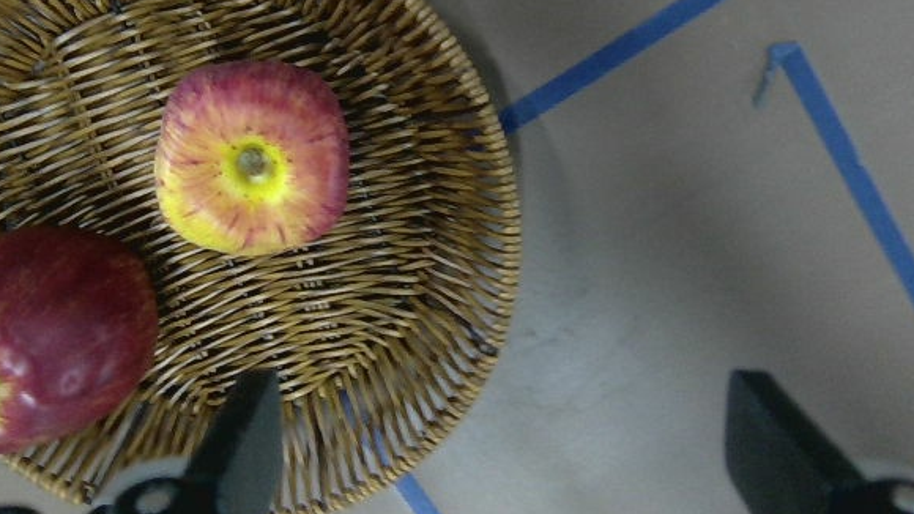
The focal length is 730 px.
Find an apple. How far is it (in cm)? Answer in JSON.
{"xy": [38, 325], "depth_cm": 24.5}
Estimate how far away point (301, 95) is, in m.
0.24
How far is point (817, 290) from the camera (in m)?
0.31
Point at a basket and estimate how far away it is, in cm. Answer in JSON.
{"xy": [63, 21], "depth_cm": 27.6}
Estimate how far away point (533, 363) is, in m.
0.32
